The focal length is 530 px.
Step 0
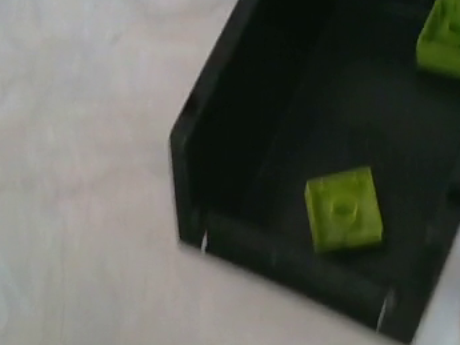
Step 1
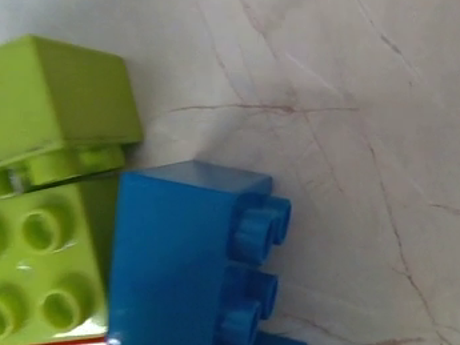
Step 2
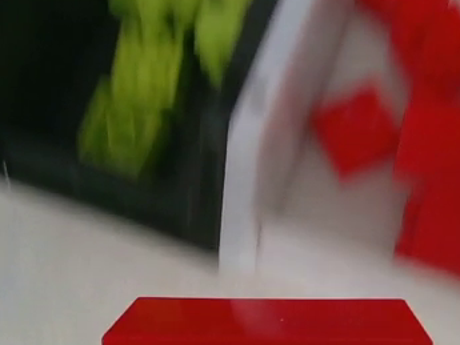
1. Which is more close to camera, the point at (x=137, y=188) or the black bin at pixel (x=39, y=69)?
the point at (x=137, y=188)
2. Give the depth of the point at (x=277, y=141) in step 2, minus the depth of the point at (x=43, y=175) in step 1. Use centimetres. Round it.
10cm
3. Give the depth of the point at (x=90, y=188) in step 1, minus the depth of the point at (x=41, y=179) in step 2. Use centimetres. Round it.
-13cm
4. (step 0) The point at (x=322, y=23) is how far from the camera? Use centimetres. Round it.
30cm
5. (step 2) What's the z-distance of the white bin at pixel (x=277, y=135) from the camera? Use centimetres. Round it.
19cm
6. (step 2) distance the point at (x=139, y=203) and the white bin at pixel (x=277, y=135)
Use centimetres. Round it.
6cm
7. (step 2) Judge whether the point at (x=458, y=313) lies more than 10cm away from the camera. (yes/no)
yes
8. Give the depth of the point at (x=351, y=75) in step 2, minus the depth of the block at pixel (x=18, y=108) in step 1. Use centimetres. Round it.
16cm
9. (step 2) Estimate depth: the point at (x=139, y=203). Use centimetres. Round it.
21cm
